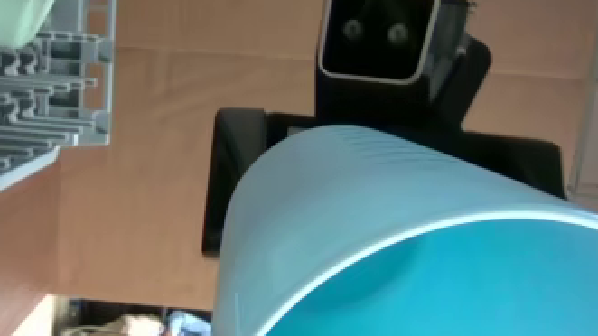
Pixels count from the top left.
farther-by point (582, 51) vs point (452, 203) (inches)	32
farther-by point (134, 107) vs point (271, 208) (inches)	31
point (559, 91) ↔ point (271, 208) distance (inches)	35
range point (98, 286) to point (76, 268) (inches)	2
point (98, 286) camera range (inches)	36
